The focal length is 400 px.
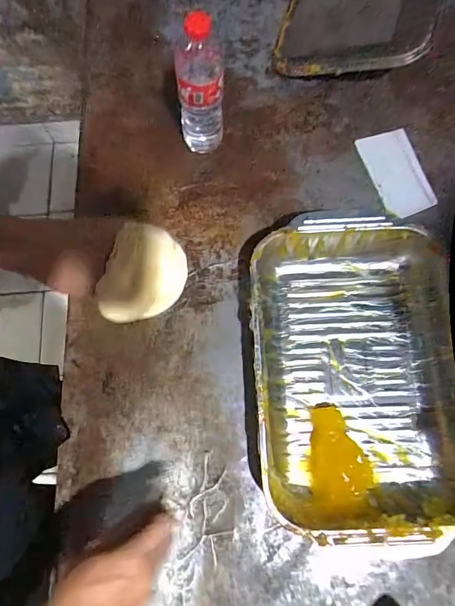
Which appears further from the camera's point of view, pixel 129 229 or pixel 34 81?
pixel 34 81

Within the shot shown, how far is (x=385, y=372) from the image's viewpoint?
1.963 feet

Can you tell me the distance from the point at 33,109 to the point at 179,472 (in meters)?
1.49

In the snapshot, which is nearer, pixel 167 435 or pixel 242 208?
pixel 167 435

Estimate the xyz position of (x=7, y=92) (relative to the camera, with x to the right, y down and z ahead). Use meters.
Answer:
(-0.776, -0.744, 1.427)

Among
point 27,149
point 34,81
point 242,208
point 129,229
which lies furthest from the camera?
point 27,149

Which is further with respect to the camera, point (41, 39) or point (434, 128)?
point (41, 39)

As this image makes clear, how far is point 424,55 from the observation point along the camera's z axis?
2.114 ft

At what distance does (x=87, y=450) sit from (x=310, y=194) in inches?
20.68

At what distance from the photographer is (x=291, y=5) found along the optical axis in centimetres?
76.2

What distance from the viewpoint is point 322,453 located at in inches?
21.29

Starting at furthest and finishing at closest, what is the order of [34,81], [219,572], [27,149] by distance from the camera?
[27,149] → [34,81] → [219,572]

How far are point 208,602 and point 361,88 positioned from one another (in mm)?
822

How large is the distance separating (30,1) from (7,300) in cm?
92.8

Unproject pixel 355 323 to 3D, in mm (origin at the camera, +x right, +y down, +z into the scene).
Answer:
(196, 31, 618)

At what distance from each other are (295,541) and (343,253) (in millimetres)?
415

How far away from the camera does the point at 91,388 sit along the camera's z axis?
1.947ft

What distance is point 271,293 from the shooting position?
0.62 meters

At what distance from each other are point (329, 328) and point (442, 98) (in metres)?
0.42

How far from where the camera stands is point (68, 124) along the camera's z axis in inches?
61.77

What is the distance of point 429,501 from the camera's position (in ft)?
1.71

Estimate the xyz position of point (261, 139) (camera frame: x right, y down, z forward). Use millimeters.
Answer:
(61, -293, 726)

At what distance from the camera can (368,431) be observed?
0.57 m
